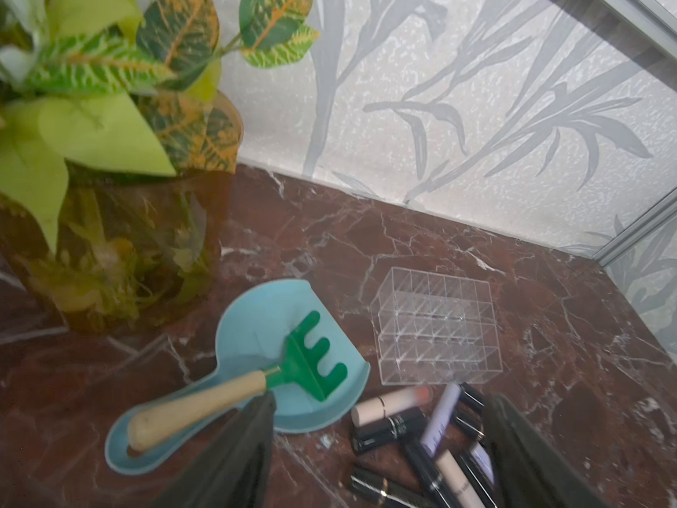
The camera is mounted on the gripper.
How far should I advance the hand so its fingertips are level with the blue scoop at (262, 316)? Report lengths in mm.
185
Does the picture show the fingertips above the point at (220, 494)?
yes
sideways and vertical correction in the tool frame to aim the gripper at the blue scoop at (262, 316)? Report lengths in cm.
left by 12.1 / down by 11.9
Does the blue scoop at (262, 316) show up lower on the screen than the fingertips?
no
